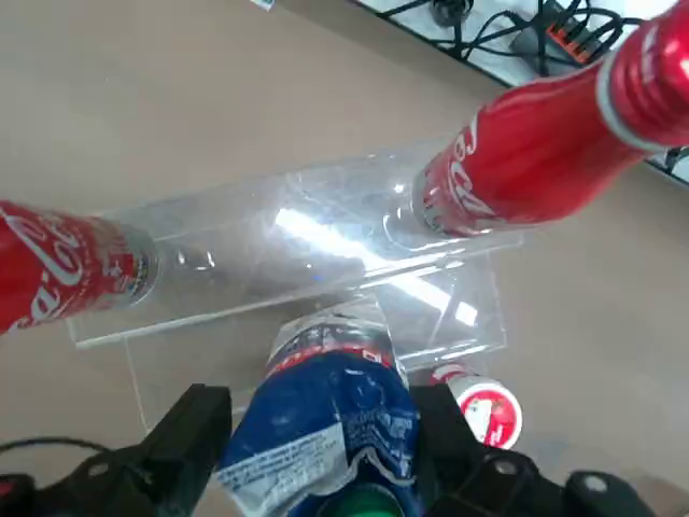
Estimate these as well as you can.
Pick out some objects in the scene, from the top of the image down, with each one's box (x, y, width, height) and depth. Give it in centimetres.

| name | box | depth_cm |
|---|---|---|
| black cable | [535, 0, 14, 76] | 39.6 |
| red Coca-Cola bottle | [412, 1, 277, 236] | 12.5 |
| black cable | [579, 18, 44, 43] | 39.1 |
| clear plastic box | [69, 140, 453, 287] | 25.5 |
| red Coca-Cola bottle | [0, 200, 158, 133] | 15.3 |
| red and white can | [432, 364, 91, 85] | 30.4 |
| black cable | [0, 436, 150, 48] | 39.2 |

